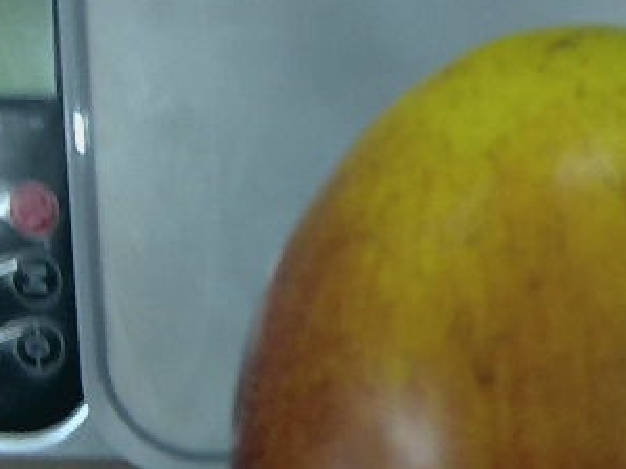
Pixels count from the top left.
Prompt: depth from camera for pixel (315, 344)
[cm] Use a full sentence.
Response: The depth of pixel (315, 344) is 11.9 cm.

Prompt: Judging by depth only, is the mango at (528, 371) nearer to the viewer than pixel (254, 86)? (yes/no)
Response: yes

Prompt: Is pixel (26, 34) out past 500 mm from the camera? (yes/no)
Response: no

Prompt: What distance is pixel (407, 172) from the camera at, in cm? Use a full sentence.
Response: Pixel (407, 172) lies at roughly 12.2 cm from the camera.

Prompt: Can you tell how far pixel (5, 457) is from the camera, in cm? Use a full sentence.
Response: In this image, the depth of pixel (5, 457) is roughly 25.3 cm.

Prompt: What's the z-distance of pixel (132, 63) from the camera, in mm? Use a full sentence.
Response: Relative to the camera, pixel (132, 63) sits at a depth of 196 mm.

